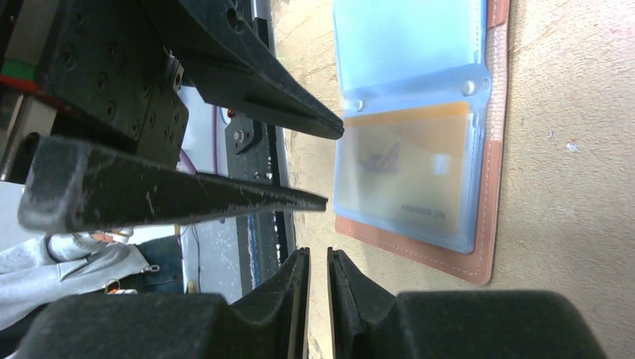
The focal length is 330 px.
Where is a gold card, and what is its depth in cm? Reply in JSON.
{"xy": [402, 146], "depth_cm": 17.2}
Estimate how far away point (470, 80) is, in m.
0.136
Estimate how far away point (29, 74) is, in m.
0.071
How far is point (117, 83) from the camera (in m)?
0.099
